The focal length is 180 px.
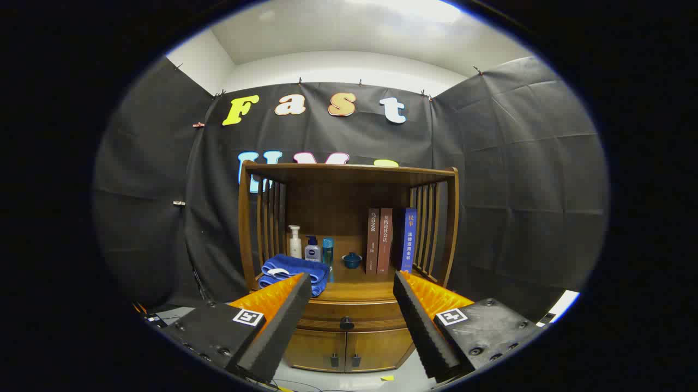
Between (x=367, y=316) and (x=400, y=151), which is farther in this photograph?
(x=400, y=151)

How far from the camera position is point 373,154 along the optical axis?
3.874 feet

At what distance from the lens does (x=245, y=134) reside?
1084mm

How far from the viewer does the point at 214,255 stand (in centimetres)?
96.6

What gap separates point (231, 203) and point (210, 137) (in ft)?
2.32

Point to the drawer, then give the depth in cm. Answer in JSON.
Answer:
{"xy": [349, 317], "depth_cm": 35.5}

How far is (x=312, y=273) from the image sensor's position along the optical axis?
447mm

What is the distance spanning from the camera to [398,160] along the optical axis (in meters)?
1.19

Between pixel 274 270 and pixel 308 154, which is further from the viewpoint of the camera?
pixel 308 154

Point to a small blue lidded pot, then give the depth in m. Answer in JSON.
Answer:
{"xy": [351, 260], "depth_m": 0.617}

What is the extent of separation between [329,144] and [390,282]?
1.03 metres

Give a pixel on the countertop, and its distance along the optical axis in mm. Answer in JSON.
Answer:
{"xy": [357, 291], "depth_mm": 447}

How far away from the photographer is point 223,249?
101.4cm

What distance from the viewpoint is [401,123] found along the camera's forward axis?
1.23m

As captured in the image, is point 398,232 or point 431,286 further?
point 398,232

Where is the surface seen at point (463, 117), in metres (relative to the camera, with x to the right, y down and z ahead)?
(0.804, -0.717, 0.964)

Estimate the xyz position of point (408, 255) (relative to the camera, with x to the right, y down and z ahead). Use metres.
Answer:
(0.188, 0.201, 0.560)

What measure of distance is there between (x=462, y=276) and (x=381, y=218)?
0.77 metres

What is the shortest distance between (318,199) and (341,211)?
0.11m

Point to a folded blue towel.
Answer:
(294, 272)

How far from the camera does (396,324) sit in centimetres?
35.1
